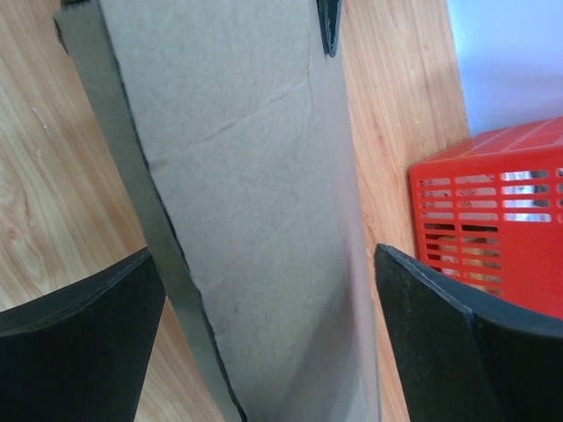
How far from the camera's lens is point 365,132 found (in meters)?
0.431

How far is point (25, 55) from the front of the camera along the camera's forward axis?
0.204 metres

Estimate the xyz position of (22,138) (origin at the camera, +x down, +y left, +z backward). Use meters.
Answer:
(-0.040, 0.144, -0.204)

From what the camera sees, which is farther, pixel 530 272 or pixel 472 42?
pixel 472 42

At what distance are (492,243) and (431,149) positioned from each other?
17.1 cm

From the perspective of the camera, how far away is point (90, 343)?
77 mm

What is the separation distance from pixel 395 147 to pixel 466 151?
0.299 feet

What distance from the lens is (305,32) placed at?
119 mm

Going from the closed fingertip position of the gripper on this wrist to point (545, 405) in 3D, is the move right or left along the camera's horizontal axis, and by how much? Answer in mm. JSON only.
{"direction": "right", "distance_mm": 48}

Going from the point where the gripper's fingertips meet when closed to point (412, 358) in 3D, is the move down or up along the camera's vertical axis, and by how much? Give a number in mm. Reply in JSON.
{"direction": "down", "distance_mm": 22}

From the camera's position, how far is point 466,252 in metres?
0.461

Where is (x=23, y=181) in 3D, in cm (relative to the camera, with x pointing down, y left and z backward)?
(-1.6, 14.4, -20.6)

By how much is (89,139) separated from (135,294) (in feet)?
0.524

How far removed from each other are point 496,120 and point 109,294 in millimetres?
691

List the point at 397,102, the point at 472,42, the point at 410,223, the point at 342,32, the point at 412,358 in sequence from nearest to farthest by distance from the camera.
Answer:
the point at 412,358 → the point at 342,32 → the point at 397,102 → the point at 410,223 → the point at 472,42

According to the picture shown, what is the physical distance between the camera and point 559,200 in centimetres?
36.8

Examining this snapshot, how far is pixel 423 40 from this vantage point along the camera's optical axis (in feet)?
1.697

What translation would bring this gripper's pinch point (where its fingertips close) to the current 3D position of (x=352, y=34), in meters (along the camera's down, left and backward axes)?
(-0.208, -0.085, -0.258)

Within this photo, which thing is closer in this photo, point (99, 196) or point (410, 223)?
point (99, 196)

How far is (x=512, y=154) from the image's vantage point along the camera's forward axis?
1.283ft

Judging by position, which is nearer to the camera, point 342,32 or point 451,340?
point 451,340

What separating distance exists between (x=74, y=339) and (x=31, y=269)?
17.3cm

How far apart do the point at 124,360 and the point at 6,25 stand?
201mm

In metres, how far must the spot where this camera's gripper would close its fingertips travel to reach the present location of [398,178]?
0.375

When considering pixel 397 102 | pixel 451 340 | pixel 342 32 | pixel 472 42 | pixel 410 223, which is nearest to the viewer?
pixel 451 340

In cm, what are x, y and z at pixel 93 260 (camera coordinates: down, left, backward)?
(3.1, 11.8, -23.3)

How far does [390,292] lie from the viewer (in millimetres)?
121
